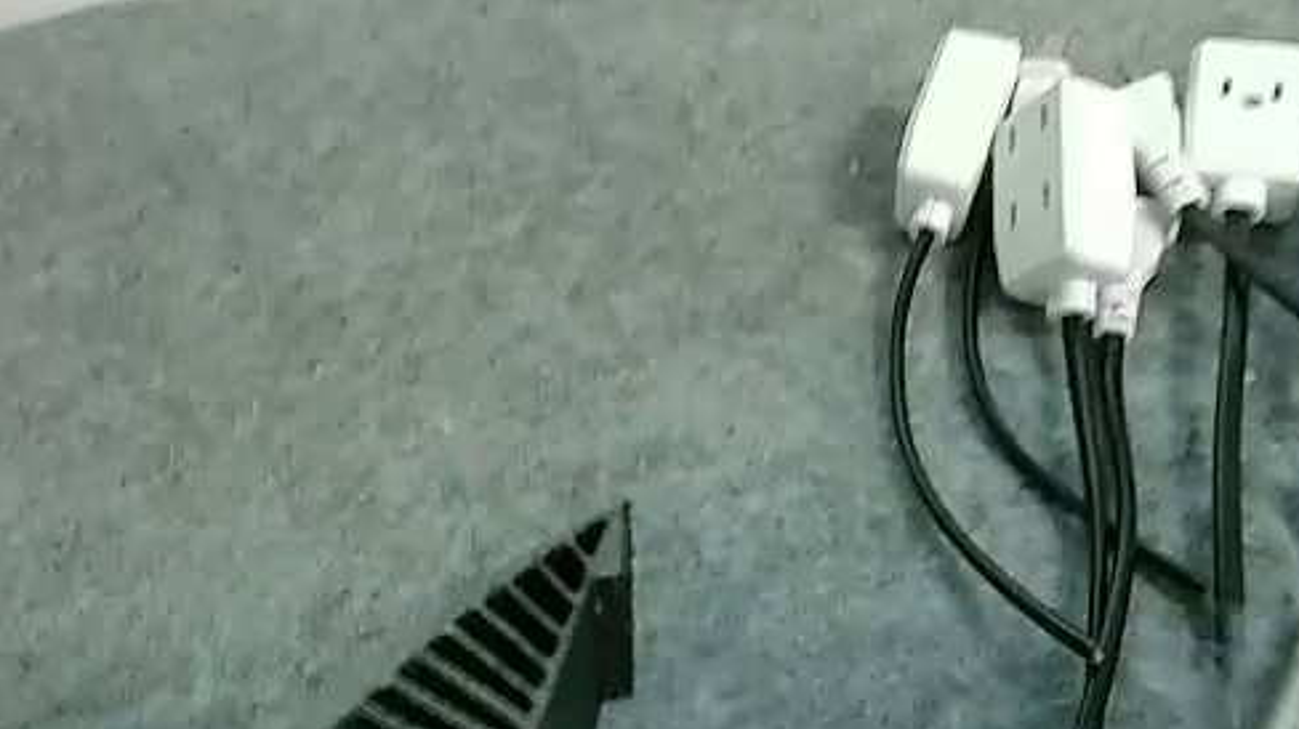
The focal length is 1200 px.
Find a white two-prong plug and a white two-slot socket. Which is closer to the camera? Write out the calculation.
White two-prong plug: pixel (975, 67), depth ≈ 30.0 cm
White two-slot socket: pixel (1063, 187), depth ≈ 26.7 cm
Depths: 26.7 < 30.0
Closer: white two-slot socket
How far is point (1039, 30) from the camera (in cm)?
35.3
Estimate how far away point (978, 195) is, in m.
0.302
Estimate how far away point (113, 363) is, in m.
0.327
